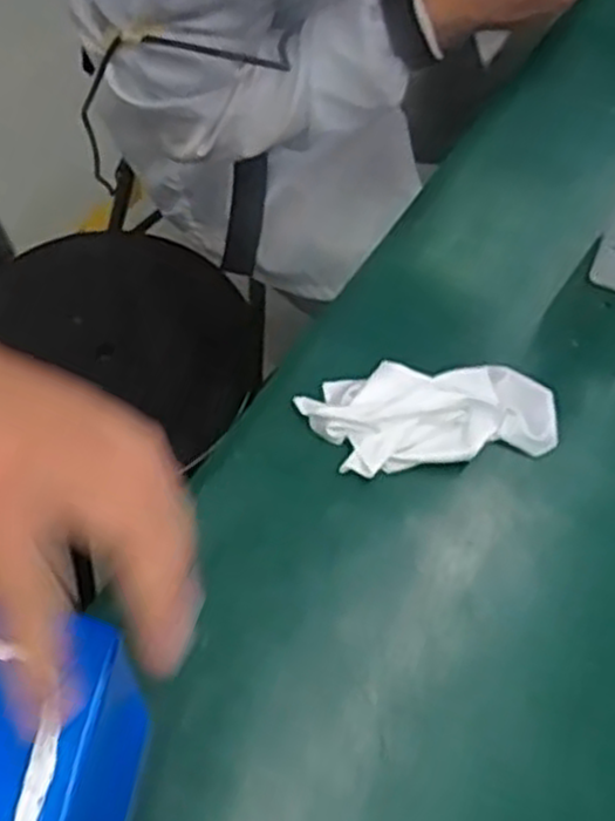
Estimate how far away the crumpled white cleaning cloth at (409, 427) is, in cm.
53.2
